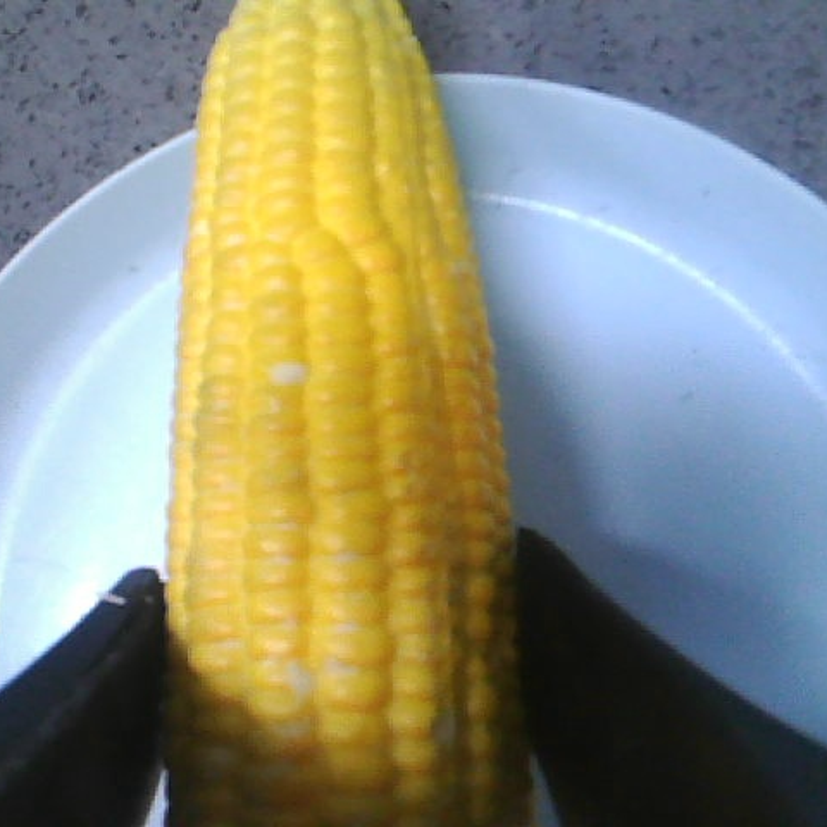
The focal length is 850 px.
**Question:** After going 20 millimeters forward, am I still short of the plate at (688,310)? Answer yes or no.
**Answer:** yes

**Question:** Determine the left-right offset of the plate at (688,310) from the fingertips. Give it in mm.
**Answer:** 58 to the right

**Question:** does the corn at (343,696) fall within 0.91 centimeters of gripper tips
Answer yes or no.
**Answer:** no

